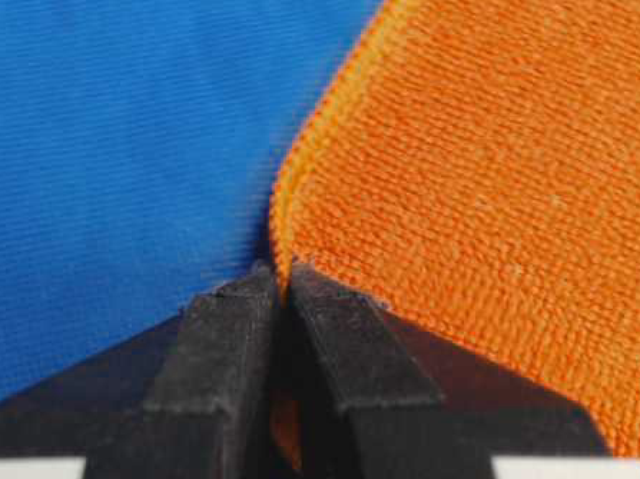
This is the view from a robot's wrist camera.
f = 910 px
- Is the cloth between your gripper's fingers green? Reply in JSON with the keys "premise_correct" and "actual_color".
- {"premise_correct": false, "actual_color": "orange"}
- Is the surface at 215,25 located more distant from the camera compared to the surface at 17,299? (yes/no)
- yes
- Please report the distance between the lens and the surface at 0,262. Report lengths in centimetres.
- The distance between the camera and the surface at 0,262 comes out to 15.8cm.
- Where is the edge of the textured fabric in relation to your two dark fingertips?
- Between the fingertips
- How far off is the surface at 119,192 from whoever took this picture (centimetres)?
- The depth of the surface at 119,192 is 16.5cm.
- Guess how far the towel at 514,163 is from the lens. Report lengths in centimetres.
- In this image, the depth of the towel at 514,163 is roughly 17.9cm.
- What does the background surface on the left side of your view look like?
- A blue, fabric-like surface
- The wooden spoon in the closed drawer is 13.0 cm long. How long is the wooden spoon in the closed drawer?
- 13.0 cm
